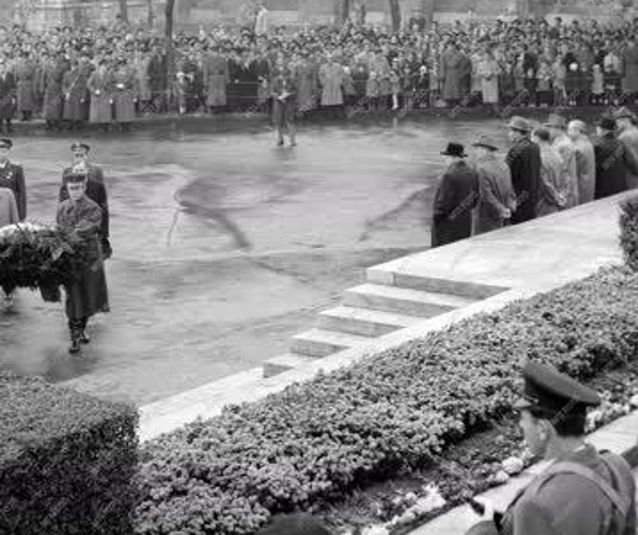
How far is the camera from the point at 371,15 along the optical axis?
62865 mm

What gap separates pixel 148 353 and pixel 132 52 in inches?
933

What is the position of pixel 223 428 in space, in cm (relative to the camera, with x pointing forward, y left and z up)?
(863, 50, -85)

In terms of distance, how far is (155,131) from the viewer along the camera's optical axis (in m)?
33.0

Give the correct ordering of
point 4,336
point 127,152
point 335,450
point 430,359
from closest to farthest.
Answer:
point 335,450 → point 430,359 → point 4,336 → point 127,152

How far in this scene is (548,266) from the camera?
14.3 meters

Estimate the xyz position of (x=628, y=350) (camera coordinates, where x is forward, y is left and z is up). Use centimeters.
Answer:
(1055, -198, -53)

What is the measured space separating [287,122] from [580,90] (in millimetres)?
8505

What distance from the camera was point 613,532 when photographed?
4794 millimetres

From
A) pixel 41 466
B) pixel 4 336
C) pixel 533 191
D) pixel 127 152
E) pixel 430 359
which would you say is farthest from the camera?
pixel 127 152

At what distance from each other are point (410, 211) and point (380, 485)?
509 inches

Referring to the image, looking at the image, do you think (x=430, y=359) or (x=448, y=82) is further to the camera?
(x=448, y=82)

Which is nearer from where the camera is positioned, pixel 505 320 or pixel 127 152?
pixel 505 320

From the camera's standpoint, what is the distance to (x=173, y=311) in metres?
15.2

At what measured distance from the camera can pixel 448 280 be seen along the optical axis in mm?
13878

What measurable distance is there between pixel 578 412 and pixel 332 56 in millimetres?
30949

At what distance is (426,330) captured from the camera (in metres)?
11.8

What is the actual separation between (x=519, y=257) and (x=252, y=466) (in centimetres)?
712

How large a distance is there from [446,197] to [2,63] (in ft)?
69.7

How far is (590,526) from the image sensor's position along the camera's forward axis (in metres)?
4.70

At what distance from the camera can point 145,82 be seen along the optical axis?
35.0 m

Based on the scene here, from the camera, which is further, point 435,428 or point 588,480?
point 435,428

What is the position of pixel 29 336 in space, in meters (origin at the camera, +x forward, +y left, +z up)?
(14.30, 2.54, -0.60)
